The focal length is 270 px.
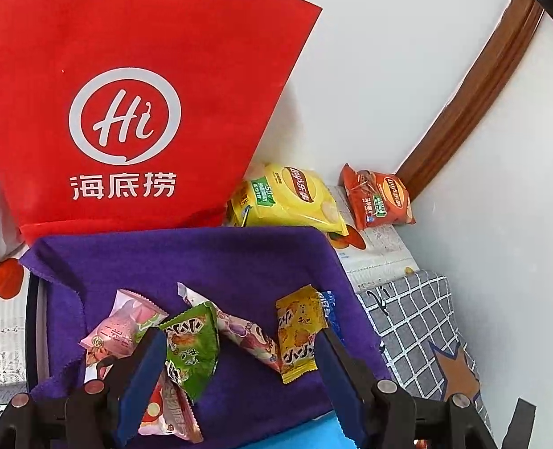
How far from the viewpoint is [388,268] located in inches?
16.82

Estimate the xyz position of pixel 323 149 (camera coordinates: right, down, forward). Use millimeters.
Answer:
(80, -126, 446)

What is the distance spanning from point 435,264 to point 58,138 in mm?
685

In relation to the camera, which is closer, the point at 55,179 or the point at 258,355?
the point at 55,179

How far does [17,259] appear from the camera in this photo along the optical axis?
193 millimetres

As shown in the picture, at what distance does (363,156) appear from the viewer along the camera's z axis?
503 mm

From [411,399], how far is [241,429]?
0.181 m

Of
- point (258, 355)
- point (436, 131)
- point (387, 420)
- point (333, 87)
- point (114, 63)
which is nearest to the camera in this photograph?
point (387, 420)

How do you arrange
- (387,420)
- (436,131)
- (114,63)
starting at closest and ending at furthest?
(387,420)
(114,63)
(436,131)

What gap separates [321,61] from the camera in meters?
0.307

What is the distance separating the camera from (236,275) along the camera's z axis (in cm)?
29.1

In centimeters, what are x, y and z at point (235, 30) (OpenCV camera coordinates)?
(-2.1, -12.7, 14.5)

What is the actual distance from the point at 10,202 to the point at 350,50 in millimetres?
416

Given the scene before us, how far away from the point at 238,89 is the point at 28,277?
26.8cm

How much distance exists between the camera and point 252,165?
1.212ft

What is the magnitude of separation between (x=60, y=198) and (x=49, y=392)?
6.35 inches

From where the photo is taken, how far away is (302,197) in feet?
1.246

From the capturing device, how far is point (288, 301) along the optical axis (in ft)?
0.870

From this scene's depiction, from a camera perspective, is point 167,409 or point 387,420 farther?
point 167,409

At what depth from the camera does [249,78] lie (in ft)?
0.585

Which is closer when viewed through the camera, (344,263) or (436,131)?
(344,263)

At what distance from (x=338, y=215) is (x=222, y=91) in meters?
0.284

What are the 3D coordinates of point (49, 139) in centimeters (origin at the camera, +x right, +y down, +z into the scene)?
(-15.8, -7.0, 14.0)
